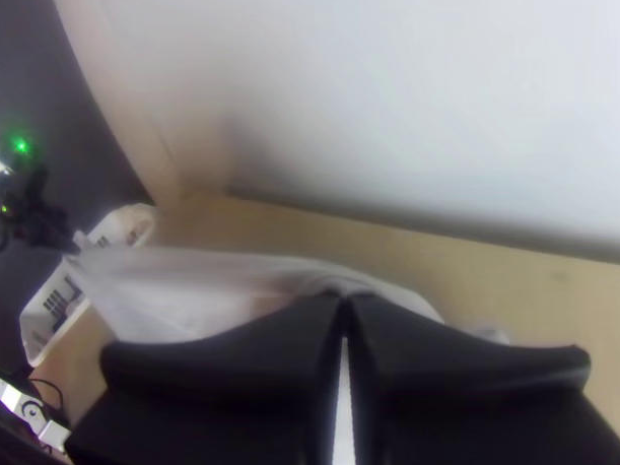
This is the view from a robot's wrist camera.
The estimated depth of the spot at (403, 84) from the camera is 20 inches.
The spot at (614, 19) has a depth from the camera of 9 inches.
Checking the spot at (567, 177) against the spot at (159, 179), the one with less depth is the spot at (567, 177).
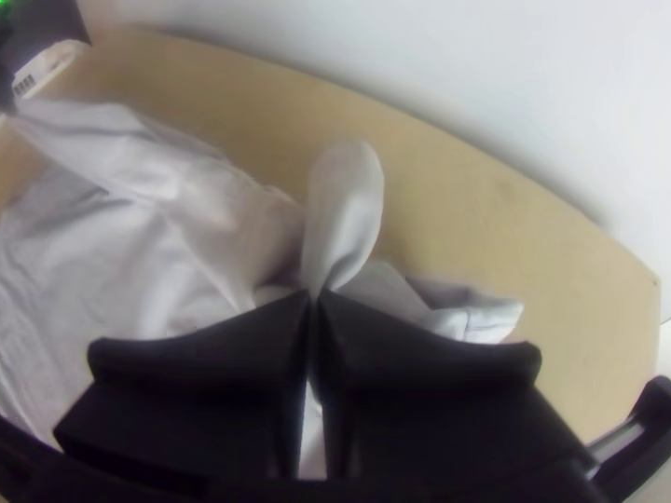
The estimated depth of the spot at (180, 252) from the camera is 11 inches.
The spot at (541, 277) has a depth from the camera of 11 inches.
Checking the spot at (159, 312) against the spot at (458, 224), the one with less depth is the spot at (159, 312).
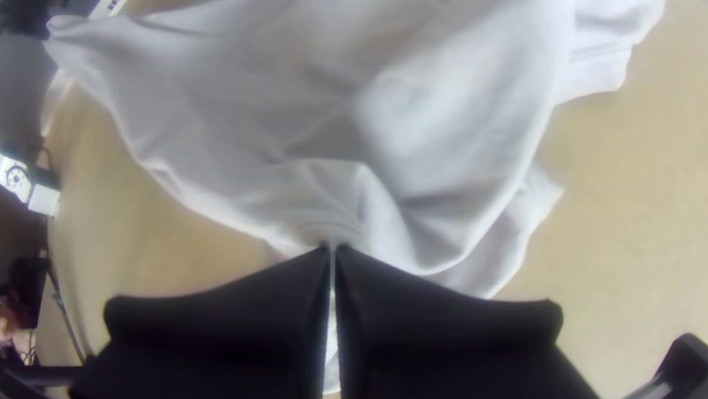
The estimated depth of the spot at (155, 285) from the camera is 11 inches.
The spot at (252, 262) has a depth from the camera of 9 inches.
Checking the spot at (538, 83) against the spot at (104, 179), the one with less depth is the spot at (538, 83).
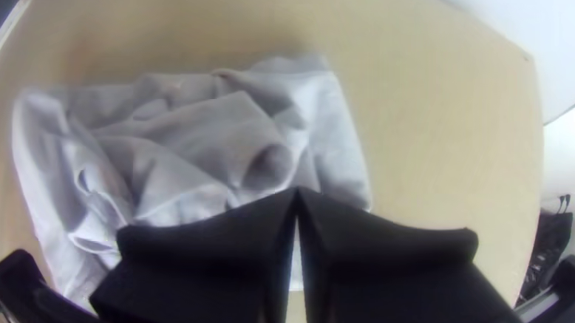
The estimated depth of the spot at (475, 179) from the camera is 7 inches.
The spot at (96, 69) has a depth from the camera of 9 inches.
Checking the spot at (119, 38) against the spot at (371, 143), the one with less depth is the spot at (371, 143).
